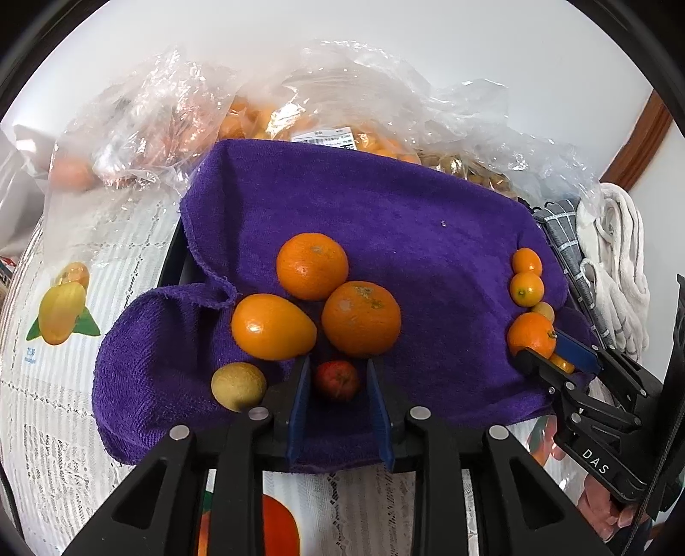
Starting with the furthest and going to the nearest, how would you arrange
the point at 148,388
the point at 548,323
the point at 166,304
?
the point at 548,323
the point at 166,304
the point at 148,388

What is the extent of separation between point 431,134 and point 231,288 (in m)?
0.252

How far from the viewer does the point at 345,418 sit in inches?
4.89

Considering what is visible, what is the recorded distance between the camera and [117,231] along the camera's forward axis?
14.6cm

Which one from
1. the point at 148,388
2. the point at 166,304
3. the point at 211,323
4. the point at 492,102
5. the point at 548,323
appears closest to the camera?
the point at 148,388

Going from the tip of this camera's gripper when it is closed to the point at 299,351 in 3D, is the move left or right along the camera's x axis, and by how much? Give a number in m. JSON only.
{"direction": "left", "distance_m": 0.019}

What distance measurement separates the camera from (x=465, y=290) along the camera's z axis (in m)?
0.190

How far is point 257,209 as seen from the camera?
179 mm

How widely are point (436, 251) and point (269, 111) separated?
0.191 m

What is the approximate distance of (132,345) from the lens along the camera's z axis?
8.3cm

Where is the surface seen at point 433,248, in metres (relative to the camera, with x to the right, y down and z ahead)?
(0.078, -0.040, 0.204)

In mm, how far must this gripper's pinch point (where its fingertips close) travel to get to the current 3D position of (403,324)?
53

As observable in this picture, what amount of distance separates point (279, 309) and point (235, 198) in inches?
4.08

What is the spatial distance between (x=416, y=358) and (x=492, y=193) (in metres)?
0.203

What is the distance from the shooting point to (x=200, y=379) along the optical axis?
11.0 centimetres

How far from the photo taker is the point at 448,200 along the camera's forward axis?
0.744 ft

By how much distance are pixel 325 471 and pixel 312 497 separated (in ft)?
0.063

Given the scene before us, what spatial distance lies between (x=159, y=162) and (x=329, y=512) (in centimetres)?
26.6

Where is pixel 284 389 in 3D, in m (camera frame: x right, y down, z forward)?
(-0.019, 0.032, 0.087)

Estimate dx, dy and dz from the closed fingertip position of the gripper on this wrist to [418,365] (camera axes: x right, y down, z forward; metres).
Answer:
(0.048, 0.007, 0.018)

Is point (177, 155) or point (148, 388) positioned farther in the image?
point (177, 155)

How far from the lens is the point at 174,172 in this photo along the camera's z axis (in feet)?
0.506

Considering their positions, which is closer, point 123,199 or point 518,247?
point 123,199

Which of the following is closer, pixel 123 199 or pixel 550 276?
pixel 123 199

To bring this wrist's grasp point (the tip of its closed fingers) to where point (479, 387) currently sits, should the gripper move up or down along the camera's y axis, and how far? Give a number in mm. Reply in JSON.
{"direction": "down", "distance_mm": 26}

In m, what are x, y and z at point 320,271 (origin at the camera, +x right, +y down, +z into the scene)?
(-0.010, -0.013, 0.135)

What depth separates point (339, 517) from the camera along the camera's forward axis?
10.1cm
